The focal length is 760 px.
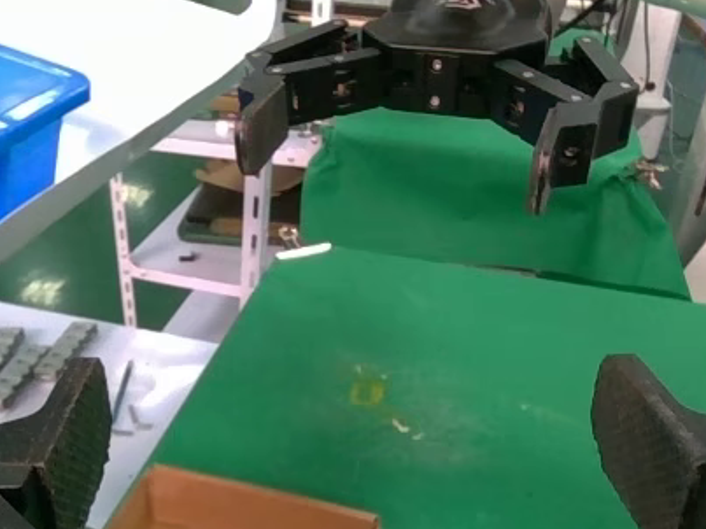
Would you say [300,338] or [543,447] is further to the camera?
[300,338]

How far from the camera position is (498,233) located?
58.60 inches

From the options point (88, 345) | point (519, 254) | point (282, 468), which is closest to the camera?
point (282, 468)

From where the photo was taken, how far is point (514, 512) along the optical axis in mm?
630

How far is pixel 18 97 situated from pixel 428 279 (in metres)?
0.60

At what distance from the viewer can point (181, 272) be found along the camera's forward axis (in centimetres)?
179.3

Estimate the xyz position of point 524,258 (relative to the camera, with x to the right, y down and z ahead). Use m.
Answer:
(0.328, -0.009, 1.505)

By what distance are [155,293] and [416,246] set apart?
96.5cm

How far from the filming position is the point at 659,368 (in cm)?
83.5

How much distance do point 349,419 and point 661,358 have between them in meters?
0.37

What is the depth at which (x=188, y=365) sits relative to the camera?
94.3 cm

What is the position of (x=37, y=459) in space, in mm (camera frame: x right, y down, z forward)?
(-48, 30, 111)

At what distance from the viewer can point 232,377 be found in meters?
0.75

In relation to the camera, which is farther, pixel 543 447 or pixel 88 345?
pixel 88 345

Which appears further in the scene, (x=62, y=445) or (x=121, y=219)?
(x=121, y=219)

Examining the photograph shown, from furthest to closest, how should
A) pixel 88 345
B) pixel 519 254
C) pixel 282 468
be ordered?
pixel 519 254, pixel 88 345, pixel 282 468

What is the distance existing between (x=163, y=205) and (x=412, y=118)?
1182mm

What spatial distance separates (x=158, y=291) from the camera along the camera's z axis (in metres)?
2.19

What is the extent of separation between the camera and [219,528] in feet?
1.84

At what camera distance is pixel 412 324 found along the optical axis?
86.3 cm

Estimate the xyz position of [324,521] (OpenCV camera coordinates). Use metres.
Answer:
(-0.021, 0.186, 0.539)

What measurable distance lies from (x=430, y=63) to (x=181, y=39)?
446mm

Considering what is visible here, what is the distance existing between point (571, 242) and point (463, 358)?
0.74 meters
